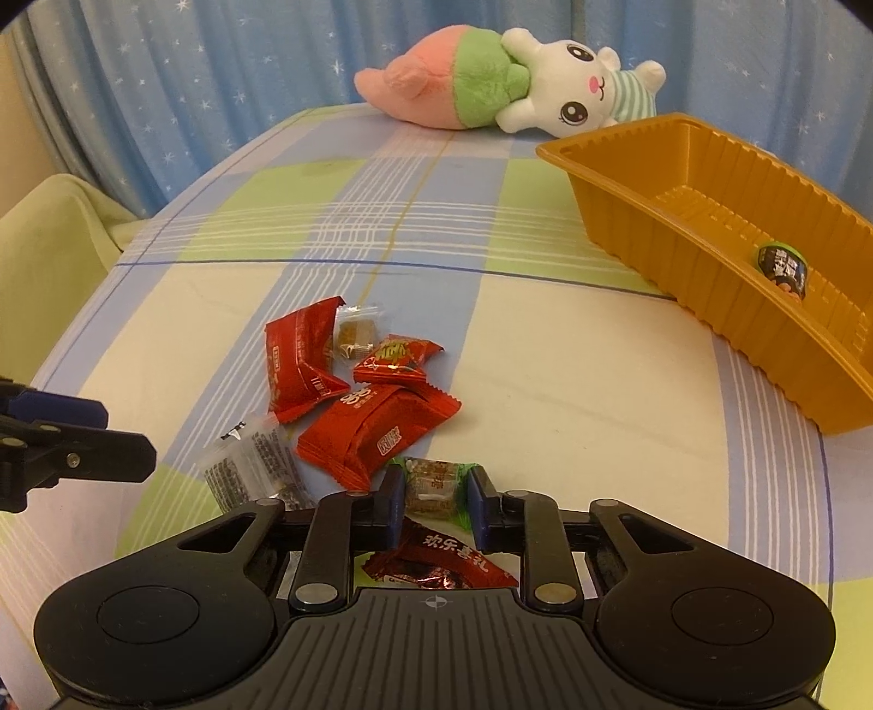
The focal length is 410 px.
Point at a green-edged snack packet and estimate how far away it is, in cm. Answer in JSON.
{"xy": [435, 484], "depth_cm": 13.7}
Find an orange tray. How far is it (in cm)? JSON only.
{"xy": [674, 195], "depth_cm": 28.9}
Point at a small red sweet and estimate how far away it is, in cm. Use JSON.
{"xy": [301, 380], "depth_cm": 19.3}
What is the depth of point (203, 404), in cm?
22.0
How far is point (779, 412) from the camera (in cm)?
16.6
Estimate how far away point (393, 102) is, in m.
0.404
